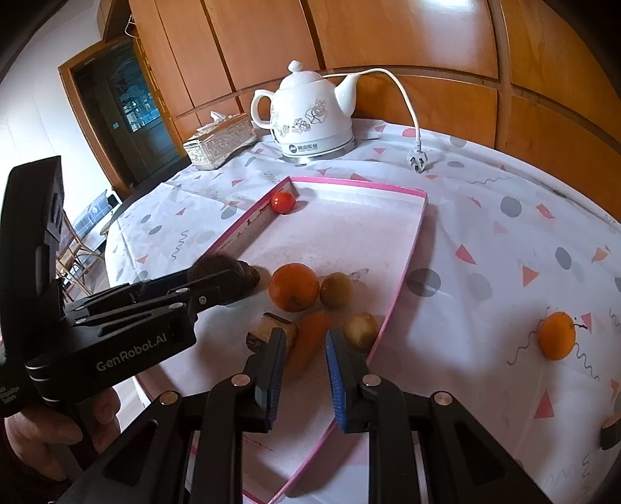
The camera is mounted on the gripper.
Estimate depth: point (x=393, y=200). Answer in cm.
24.8
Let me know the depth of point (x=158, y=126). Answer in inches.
119.3
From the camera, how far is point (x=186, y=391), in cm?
16.8
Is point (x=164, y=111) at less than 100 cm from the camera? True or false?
False
